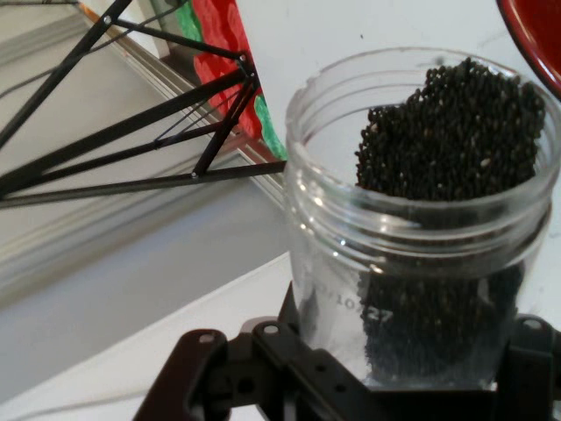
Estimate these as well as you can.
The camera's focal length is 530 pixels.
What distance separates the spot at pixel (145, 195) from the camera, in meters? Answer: 0.994m
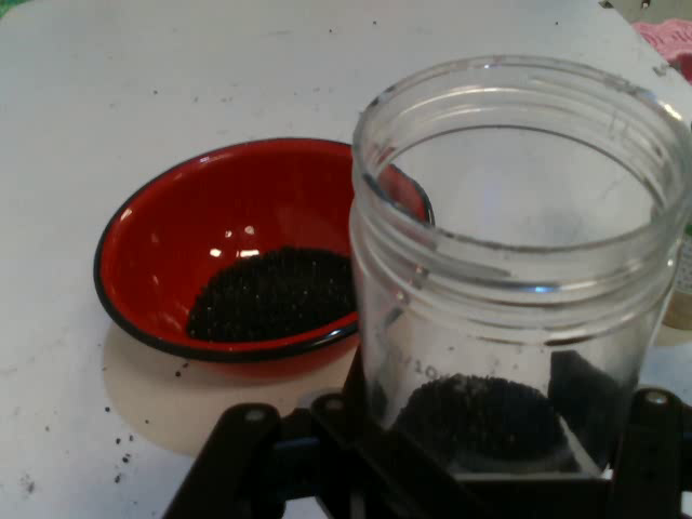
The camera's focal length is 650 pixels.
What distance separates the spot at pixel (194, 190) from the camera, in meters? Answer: 0.354m
